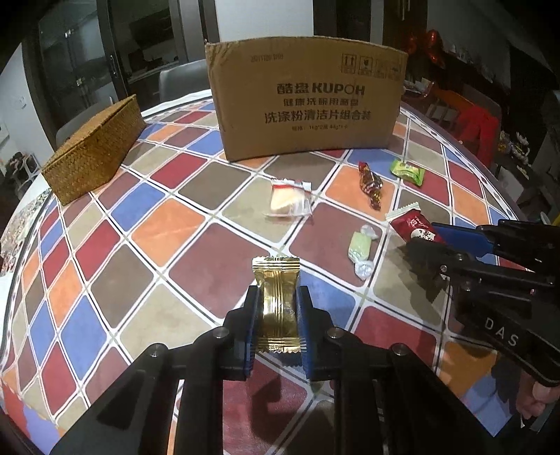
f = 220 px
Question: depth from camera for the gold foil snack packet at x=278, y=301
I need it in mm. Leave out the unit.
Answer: 115

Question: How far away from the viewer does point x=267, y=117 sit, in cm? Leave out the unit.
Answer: 21.2

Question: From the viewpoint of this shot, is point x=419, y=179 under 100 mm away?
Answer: No

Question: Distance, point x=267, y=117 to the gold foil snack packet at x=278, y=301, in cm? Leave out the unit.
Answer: 19.4

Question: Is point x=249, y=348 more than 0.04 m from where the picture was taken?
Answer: Yes

